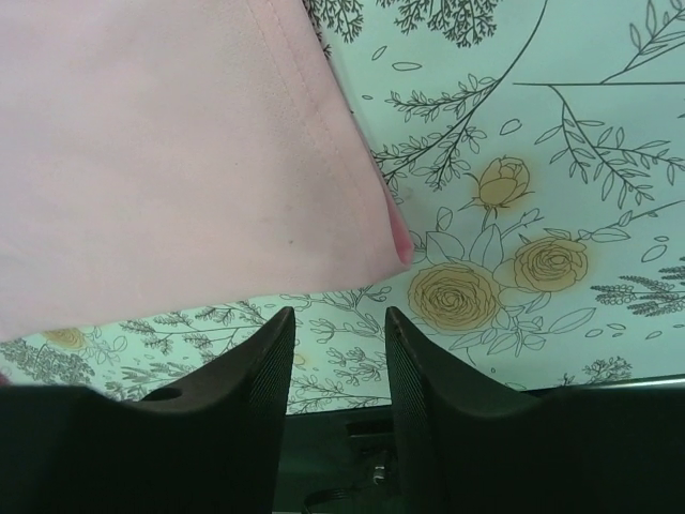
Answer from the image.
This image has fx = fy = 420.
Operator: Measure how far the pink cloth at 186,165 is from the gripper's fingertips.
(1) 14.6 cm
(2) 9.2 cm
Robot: 2
